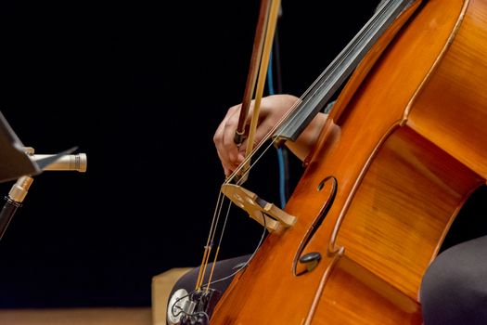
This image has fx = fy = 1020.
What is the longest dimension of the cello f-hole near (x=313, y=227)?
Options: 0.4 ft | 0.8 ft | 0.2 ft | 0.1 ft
0.4 ft
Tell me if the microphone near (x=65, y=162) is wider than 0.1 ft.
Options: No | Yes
No
